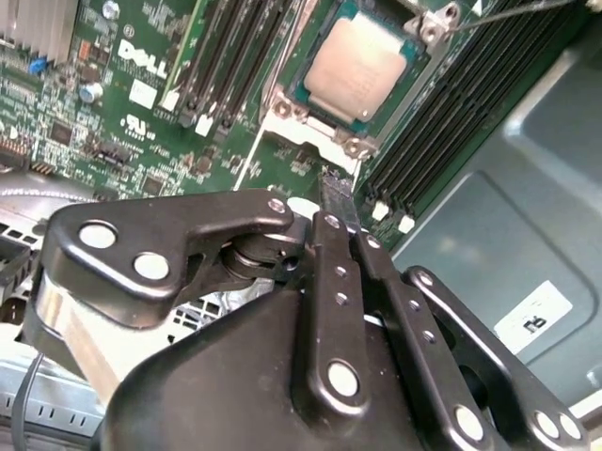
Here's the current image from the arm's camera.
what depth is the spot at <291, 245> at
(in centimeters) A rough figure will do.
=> 11
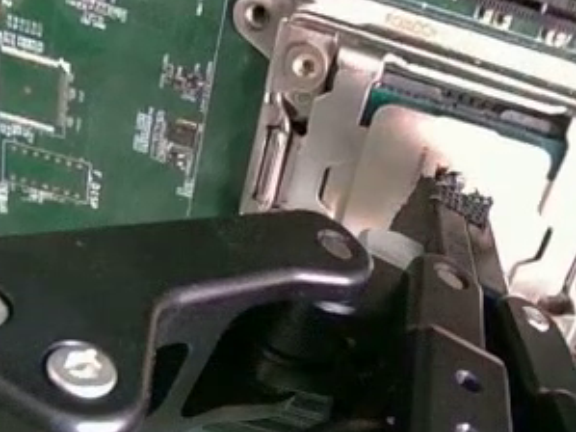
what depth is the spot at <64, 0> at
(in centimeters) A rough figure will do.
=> 17
